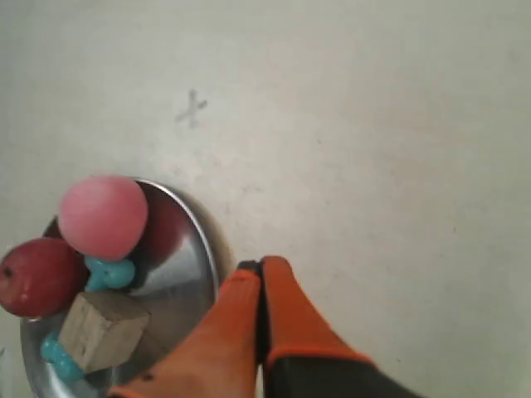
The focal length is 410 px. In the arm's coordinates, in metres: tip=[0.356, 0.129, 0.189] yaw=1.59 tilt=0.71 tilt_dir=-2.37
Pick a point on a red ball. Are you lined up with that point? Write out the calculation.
Red ball: at (104, 209)
Where the gripper would land if lowered vertically: (401, 263)
Gap right in the image ≈ -0.237 m
Gap up in the image ≈ 0.039 m
Image right, in the arm's axes = (cos(yaw), sin(yaw)) = (cos(1.59), sin(1.59)) = (-0.019, 1.000)
Image up, in the arm's axes = (-sin(yaw), cos(yaw)) = (-1.000, -0.019)
Move = gap right * image right + gap up * image up = -0.237 * (-0.019, 1.000) + 0.039 * (-1.000, -0.019) = (-0.034, -0.238) m
Target = tip + move = (0.356, 0.129) + (-0.034, -0.238) = (0.322, -0.109) m
Length of the move = sqrt((-0.034)^2 + (-0.238)^2) = 0.240 m
Lined up (within 0.02 m)? 0.240 >= 0.02, so no
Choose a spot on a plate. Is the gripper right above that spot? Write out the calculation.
Plate: at (176, 283)
Where the gripper would land if lowered vertically: (401, 263)
Gap right in the image ≈ -0.205 m
Gap up in the image ≈ -0.028 m
Image right, in the arm's axes = (cos(yaw), sin(yaw)) = (cos(1.59), sin(1.59)) = (-0.019, 1.000)
Image up, in the arm's axes = (-sin(yaw), cos(yaw)) = (-1.000, -0.019)
Move = gap right * image right + gap up * image up = -0.205 * (-0.019, 1.000) + (-0.028) * (-1.000, -0.019) = (0.032, -0.204) m
Target = tip + move = (0.356, 0.129) + (0.032, -0.204) = (0.388, -0.075) m
Length of the move = sqrt(0.032^2 + (-0.204)^2) = 0.206 m
Lined up (within 0.02 m)? 0.206 >= 0.02, so no
